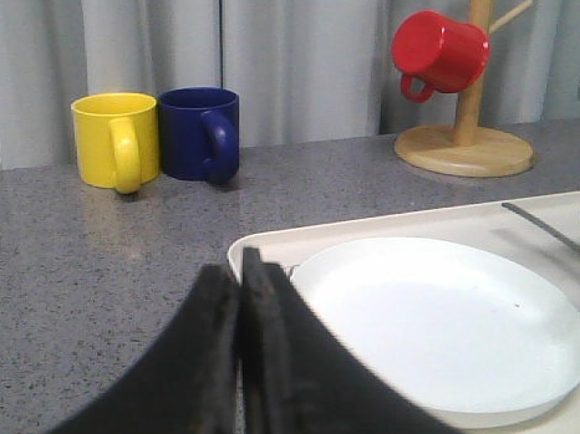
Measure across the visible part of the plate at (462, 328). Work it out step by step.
True size: about 18.0 cm
Edge pixels: (331, 247), (565, 394)
Size in pixels = sqrt((565 - 331)^2 + (394 - 247)^2) = 276 px
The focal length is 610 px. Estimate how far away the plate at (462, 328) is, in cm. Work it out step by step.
Distance = focal length * true size / size in pixels = 610 * 18.0 / 276 = 39.8 cm
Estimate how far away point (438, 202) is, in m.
0.59
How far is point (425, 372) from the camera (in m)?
0.36
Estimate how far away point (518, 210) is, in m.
0.55
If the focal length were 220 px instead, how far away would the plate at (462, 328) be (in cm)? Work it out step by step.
Distance = focal length * true size / size in pixels = 220 * 18.0 / 276 = 14.3 cm
